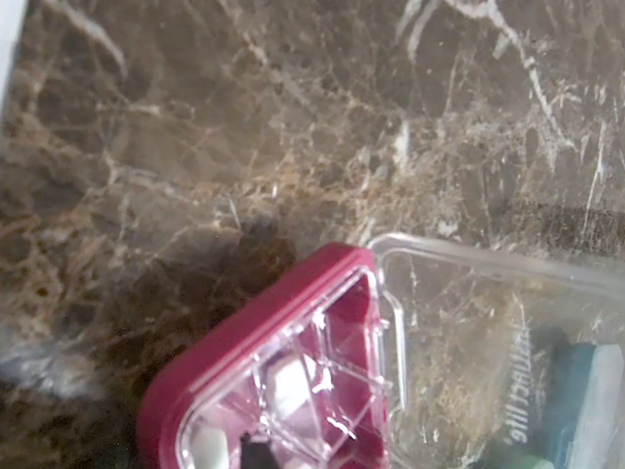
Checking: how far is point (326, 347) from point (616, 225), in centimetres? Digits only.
35.5
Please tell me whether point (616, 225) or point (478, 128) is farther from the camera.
point (616, 225)
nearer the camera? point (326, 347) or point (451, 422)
point (326, 347)
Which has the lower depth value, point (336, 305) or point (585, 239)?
point (336, 305)
